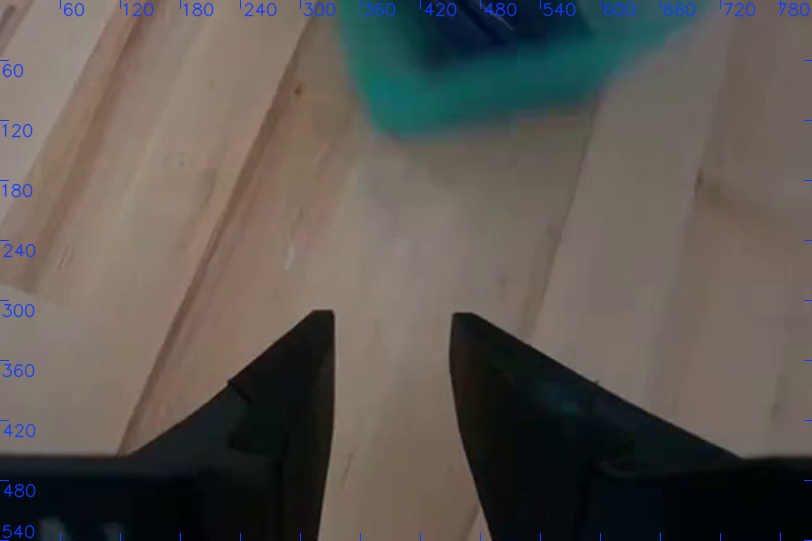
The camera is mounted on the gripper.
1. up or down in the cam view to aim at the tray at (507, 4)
up
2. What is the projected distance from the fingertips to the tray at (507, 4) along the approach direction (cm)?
19.9 cm
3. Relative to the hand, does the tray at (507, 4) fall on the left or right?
right
